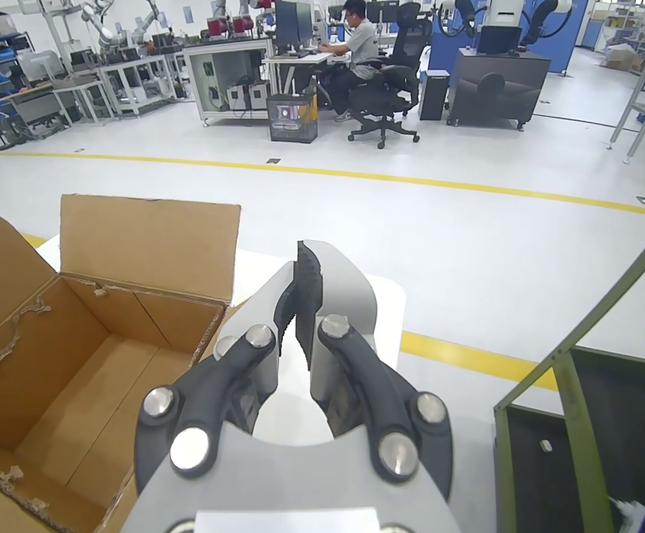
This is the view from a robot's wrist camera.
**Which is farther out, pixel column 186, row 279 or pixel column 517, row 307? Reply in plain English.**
Pixel column 517, row 307 sits farther back.

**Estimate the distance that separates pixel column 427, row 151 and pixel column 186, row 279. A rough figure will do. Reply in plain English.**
Estimated: 277 cm.

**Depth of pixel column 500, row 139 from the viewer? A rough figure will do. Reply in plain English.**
281 cm.

